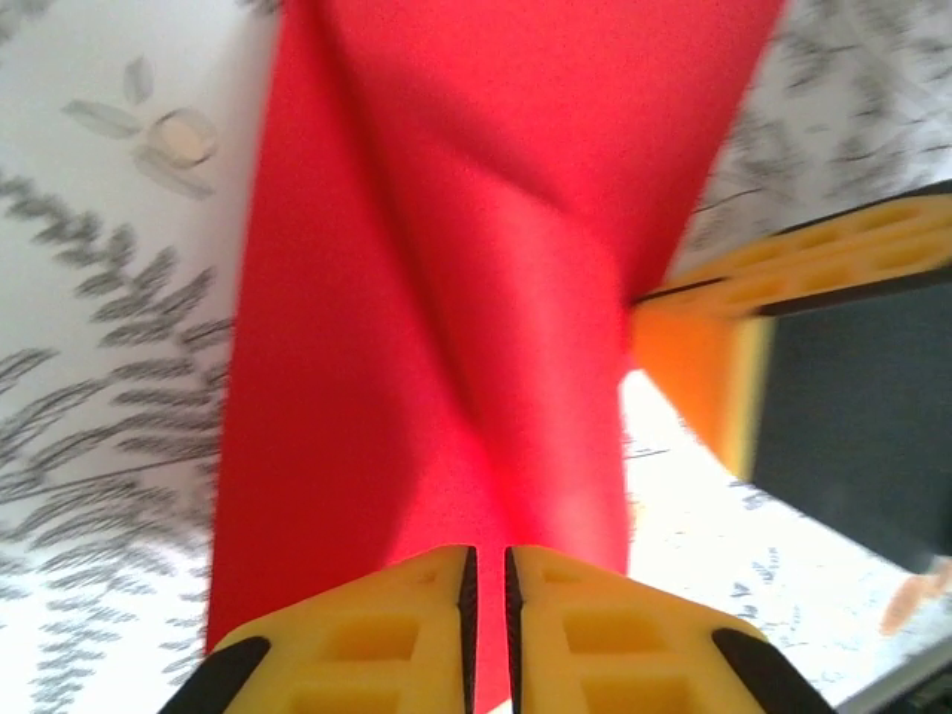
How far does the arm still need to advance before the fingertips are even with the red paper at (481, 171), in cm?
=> 4 cm
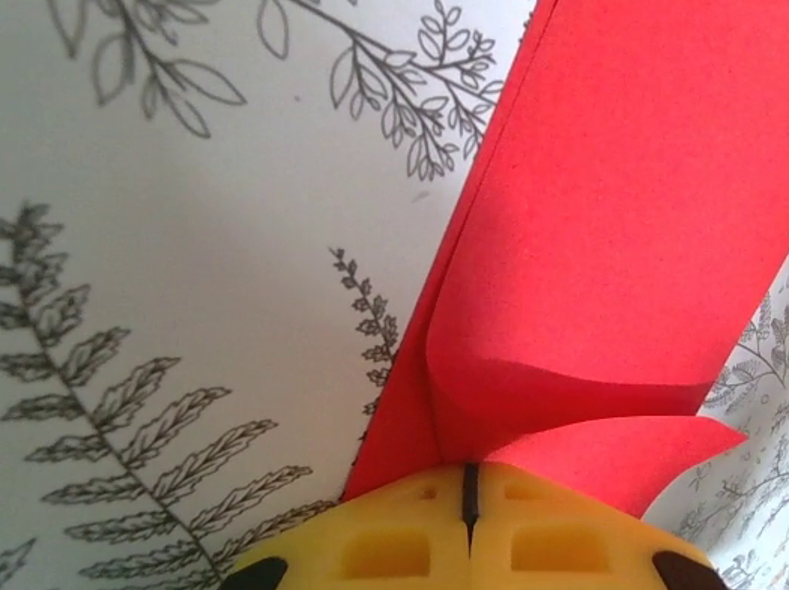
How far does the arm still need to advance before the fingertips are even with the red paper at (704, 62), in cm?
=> 3 cm
